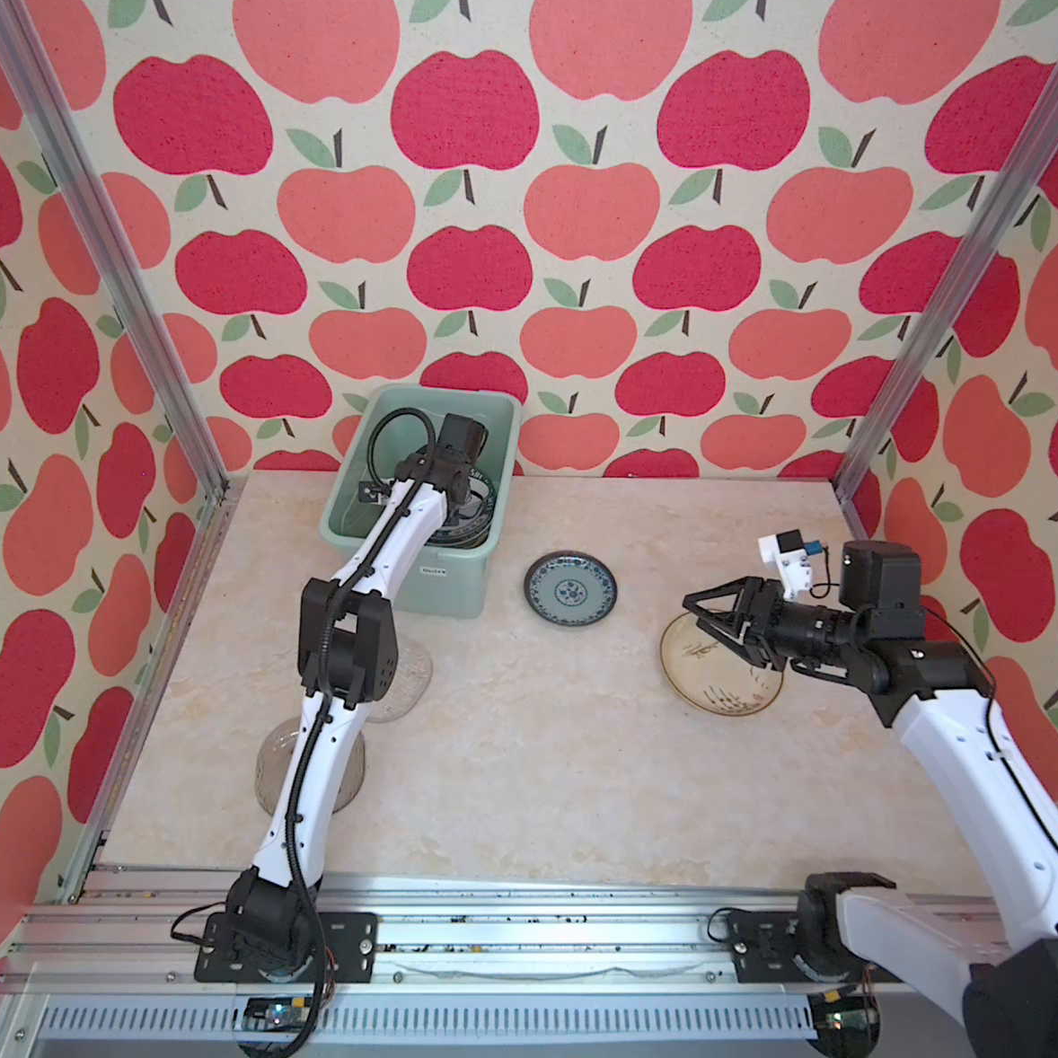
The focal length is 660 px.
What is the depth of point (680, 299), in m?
1.012
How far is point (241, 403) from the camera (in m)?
1.138
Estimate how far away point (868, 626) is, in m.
0.596
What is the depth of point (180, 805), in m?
0.857
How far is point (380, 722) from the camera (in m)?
0.937
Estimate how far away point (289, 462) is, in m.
1.232
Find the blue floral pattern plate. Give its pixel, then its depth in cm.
(561, 588), 107.4 cm
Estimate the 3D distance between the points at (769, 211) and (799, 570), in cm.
53.2
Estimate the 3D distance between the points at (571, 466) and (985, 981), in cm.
95.6
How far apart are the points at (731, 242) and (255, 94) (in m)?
0.660
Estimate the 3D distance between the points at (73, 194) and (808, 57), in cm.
92.4
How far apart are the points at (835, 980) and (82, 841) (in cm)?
94.5
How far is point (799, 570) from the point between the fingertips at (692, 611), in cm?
12.2
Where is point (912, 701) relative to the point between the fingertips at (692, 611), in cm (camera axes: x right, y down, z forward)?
10.8, 4.9, -22.9
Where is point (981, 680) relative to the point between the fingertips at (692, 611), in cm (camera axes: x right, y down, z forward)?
16.6, 3.3, -22.4
